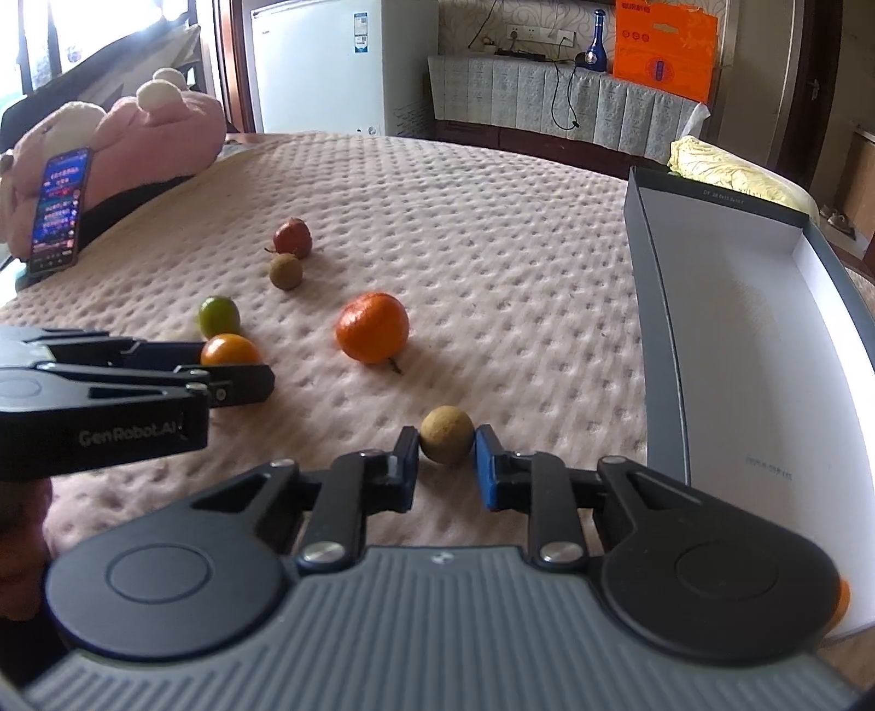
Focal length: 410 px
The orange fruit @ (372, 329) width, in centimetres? 3.9 cm
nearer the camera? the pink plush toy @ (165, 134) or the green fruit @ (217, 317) the green fruit
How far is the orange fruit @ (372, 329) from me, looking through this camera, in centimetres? 20.1 cm
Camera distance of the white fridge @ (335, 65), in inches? 60.2 in
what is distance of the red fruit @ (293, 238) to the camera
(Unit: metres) 0.282 m
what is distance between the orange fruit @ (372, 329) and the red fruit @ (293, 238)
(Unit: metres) 0.132 m
